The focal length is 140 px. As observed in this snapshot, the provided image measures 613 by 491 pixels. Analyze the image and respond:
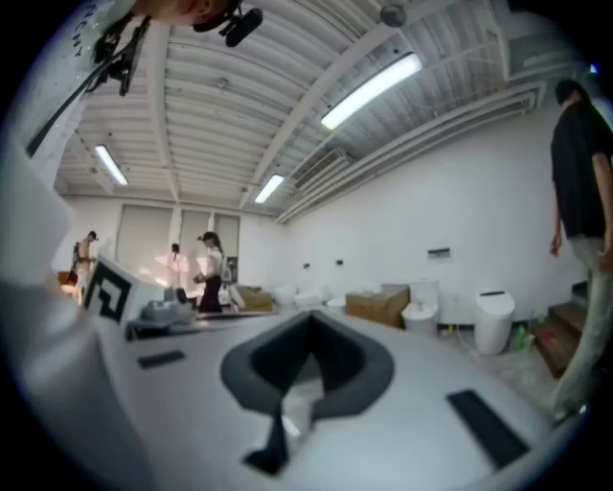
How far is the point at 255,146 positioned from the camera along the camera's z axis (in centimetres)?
202.0

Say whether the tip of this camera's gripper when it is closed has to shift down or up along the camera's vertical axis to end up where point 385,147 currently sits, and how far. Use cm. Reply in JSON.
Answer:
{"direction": "up", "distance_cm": 139.8}

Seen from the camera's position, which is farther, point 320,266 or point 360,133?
point 320,266

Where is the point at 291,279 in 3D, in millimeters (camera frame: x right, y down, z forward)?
(-603, 1217, 4426)

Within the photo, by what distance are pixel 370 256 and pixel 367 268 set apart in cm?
21.5

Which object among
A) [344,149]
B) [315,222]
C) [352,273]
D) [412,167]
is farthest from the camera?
[315,222]

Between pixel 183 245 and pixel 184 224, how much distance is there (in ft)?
1.921

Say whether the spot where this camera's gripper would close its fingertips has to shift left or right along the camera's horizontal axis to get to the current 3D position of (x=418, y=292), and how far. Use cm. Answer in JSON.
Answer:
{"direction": "right", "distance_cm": 136.1}

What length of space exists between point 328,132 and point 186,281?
4601 millimetres

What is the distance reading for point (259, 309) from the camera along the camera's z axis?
280.0 cm

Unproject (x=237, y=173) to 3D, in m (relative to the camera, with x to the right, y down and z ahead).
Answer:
(-1.546, -1.424, 2.663)

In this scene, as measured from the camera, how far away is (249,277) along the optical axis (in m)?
3.996

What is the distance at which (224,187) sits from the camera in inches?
122.61

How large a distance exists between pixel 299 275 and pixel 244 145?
135.10 inches

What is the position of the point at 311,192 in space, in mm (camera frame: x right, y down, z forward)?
(22, -1079, 3089)

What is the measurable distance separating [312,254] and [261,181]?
7.083 ft

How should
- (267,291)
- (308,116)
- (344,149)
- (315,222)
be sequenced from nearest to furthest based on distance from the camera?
(308,116) → (344,149) → (315,222) → (267,291)

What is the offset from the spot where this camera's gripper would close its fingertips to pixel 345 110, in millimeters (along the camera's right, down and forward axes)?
(374, -1439, 1093)

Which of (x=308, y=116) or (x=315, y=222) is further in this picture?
(x=315, y=222)

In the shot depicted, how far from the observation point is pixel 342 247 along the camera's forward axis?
2941 millimetres

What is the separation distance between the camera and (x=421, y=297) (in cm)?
127.6

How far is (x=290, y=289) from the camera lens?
3857 millimetres

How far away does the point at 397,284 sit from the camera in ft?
6.453

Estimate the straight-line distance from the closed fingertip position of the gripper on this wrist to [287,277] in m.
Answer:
4.706

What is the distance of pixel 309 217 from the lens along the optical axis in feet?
12.803

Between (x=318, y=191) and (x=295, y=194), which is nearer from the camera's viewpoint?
(x=318, y=191)

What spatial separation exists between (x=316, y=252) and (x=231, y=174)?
2662mm
